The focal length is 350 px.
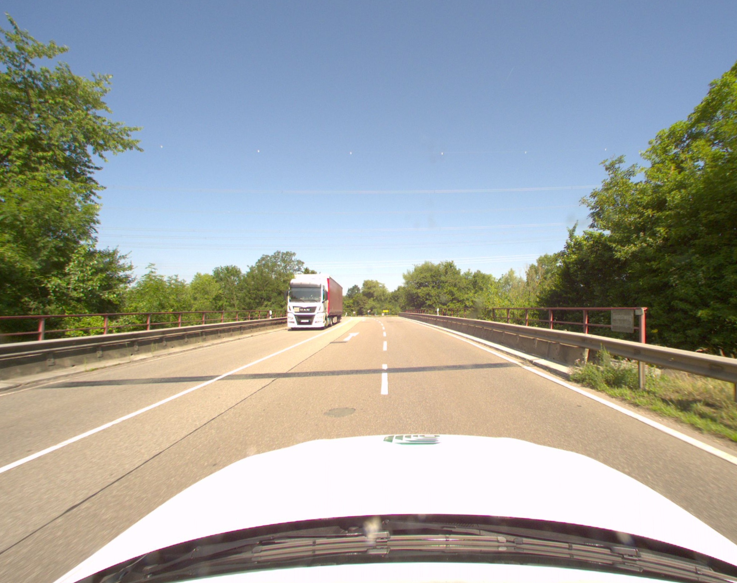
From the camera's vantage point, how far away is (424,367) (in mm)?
8325

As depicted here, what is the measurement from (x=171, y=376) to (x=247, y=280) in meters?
54.1

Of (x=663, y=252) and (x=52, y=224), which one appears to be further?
(x=52, y=224)

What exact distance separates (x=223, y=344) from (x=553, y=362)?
13.2 meters

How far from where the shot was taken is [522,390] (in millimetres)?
5695

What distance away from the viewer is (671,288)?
788 cm

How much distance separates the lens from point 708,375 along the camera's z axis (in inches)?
155

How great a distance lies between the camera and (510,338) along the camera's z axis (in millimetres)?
11180

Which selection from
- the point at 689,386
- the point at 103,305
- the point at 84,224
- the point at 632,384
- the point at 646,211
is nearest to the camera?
the point at 689,386

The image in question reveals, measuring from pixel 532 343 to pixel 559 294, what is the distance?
5.50m

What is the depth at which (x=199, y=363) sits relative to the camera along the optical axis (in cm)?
1023

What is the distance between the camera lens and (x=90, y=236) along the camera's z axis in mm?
14656

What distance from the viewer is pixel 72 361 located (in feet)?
31.6

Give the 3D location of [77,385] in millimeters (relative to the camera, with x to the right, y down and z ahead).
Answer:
(-5902, 1925, 7797)

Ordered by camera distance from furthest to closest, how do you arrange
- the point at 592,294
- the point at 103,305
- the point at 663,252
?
the point at 103,305 > the point at 592,294 > the point at 663,252

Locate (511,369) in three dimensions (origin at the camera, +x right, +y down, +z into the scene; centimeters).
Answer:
(336, 179, 764)

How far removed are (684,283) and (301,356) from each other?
34.1 ft

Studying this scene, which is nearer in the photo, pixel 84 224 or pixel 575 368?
pixel 575 368

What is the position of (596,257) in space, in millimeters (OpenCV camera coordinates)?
(8141, -1208, 11463)

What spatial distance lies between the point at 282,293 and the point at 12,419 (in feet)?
190

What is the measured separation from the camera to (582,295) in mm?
12807

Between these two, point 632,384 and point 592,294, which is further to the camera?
point 592,294

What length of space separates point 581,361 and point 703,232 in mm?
4673
